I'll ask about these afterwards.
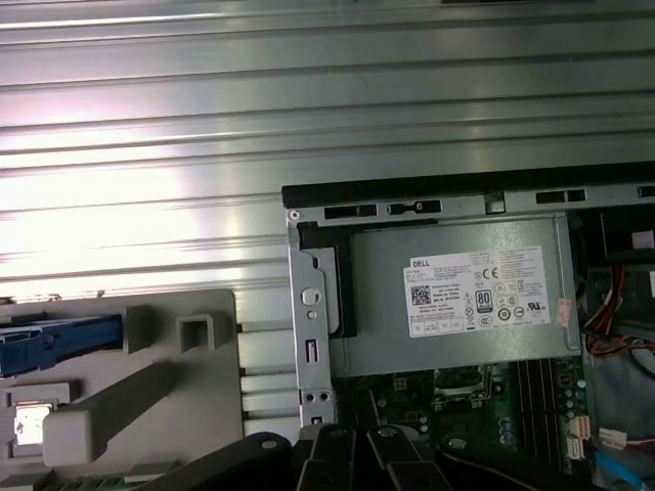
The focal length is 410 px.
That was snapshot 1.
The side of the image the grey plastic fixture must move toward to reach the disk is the left.
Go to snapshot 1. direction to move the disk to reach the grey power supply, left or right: right
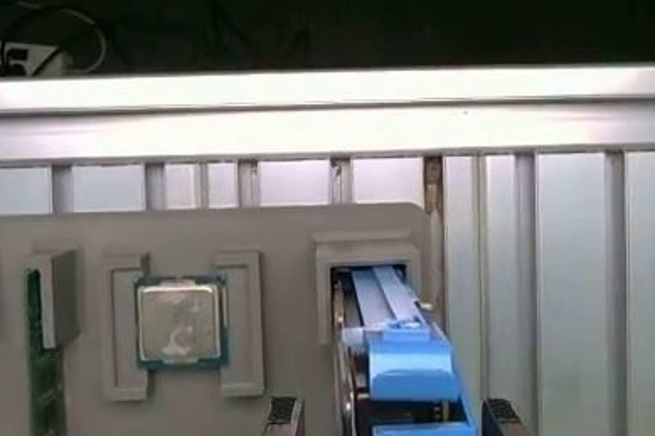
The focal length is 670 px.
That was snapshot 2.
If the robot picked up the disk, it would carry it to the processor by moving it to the left in the frame.
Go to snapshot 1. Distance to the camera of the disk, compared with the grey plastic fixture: closer.
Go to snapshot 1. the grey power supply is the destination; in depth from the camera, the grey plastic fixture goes closer
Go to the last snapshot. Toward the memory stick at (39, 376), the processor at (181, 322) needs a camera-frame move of 5.2 cm left, 1.9 cm down and 1.0 cm back.
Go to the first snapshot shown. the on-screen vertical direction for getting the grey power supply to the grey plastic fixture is down
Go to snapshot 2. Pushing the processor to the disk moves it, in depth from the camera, closer
